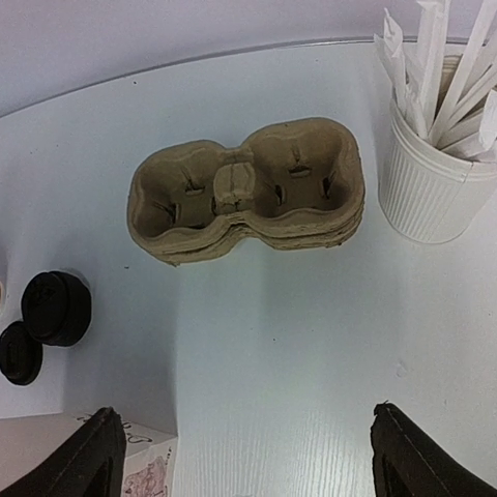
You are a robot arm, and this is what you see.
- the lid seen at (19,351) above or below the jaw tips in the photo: Above.
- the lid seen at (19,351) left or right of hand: Left.
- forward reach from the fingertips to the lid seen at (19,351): 230 millimetres.
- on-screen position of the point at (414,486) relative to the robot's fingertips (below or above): Below.
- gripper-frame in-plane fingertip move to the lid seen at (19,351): 298 millimetres to the left, then 204 millimetres down.
